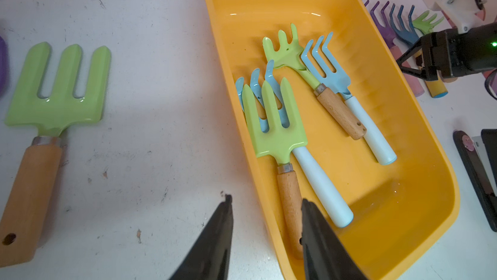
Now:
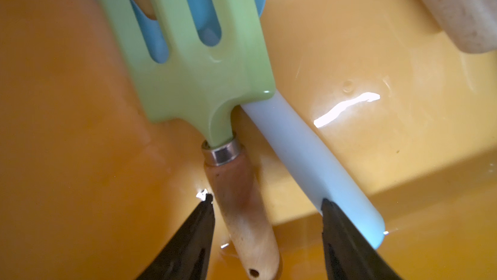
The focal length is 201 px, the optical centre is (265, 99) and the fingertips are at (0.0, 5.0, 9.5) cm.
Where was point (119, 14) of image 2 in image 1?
[255, 116]
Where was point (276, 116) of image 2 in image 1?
[305, 155]
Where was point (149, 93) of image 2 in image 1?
[261, 143]
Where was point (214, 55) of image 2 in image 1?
[287, 130]
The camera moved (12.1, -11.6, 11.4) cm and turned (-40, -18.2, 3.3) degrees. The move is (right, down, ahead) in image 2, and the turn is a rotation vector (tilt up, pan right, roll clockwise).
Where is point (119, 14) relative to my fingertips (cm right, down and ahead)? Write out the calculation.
In image 1: (255, 116)
Lens distortion: small
Without the rotation = (255, 116) rotated by (40, 18.2, -3.3) degrees = (325, -48)
Parallax in x = 325 - 119 = 206 px
Pixels from centre = 325 - 265 = 60 px
Depth = (focal length × move right - pixels from centre × move ahead) / parallax = (201 × 12.1 - 60 × 11.4) / 206 = (2432.1 - 684) / 206 = 1748.1 / 206 = 8.5 cm
Right of the camera ≈ -6.2 cm
Down from the camera ≈ -3.4 cm
Offset = (right, down, depth) - fingertips = (-6.2, -3.4, 8.5) - (0.0, 5.0, 9.5) = (-6.2, -8.4, -1.0) cm
Between the fingers? no
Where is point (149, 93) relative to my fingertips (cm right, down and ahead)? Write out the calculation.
In image 1: (261, 143)
Lens distortion: small
Without the rotation = (261, 143) rotated by (40, 18.2, -3.3) degrees = (331, -11)
Parallax in x = 331 - 149 = 182 px
Pixels from centre = 331 - 265 = 66 px
Depth = (focal length × move right - pixels from centre × move ahead) / parallax = (201 × 12.1 - 66 × 11.4) / 182 = (2432.1 - 752.4) / 182 = 1679.7 / 182 = 9.2 cm
Right of the camera = (x - centre x) × depth / focal length = (149 - 265) × 9.2 / 201 = -5.3 cm
Down from the camera = (y - centre y) × depth / focal length = (93 - 99) × 9.2 / 201 = -0.3 cm
Offset = (right, down, depth) - fingertips = (-5.3, -0.3, 9.2) - (0.0, 5.0, 9.5) = (-5.3, -5.3, -0.3) cm
Between the fingers? no
